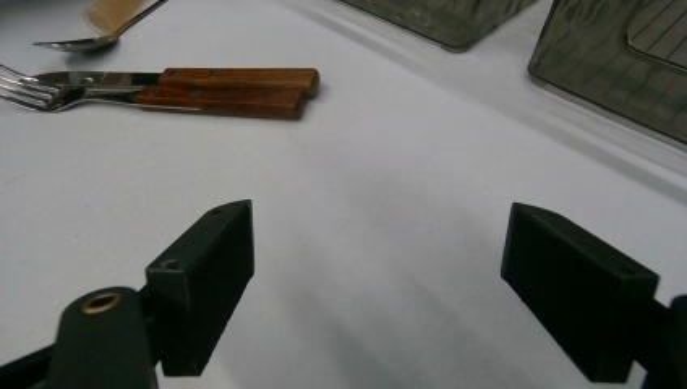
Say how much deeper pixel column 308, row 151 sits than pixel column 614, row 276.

4.4 inches

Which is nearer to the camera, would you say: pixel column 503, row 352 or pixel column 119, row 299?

Pixel column 119, row 299

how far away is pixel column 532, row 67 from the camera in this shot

7.4 inches

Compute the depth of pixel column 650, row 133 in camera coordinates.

6.4 inches

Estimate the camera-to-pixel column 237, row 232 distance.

3.4 inches

